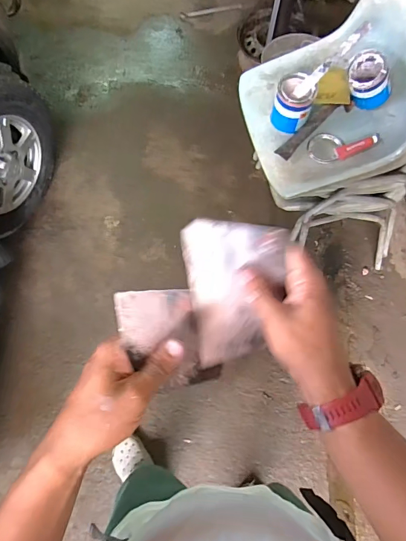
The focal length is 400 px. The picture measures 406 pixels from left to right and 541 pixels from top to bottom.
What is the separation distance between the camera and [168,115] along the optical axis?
1904 millimetres

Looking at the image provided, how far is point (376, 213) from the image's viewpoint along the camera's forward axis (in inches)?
50.50

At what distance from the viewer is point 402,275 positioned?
154.7 cm

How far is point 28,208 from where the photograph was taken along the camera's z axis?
1.70 metres

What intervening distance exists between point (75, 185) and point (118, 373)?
1.63 meters

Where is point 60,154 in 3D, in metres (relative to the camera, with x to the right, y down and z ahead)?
(-0.672, -0.547, 1.871)

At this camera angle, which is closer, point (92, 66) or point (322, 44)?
point (322, 44)

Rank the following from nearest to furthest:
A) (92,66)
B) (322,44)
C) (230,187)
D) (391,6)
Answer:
(391,6), (322,44), (230,187), (92,66)

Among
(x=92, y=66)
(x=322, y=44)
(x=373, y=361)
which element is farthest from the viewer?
(x=92, y=66)

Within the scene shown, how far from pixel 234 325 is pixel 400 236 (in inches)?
57.41

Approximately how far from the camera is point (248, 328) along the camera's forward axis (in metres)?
0.42

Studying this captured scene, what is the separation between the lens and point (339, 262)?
1649 millimetres

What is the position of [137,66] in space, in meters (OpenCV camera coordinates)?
(-0.337, -1.051, 2.045)

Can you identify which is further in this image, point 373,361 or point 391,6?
point 373,361

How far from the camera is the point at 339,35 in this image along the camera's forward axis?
112.8 centimetres

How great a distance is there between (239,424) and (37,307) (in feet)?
2.91

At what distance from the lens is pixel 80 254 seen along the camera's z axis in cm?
160.8

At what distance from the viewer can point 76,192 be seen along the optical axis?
1803 mm

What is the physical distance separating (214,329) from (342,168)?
0.83 metres

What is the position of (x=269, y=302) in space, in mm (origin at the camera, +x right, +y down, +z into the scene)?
(63, 31, 376)

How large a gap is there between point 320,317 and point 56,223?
1550 millimetres

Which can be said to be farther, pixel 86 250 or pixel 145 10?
pixel 145 10

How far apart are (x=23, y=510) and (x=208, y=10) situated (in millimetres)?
2435
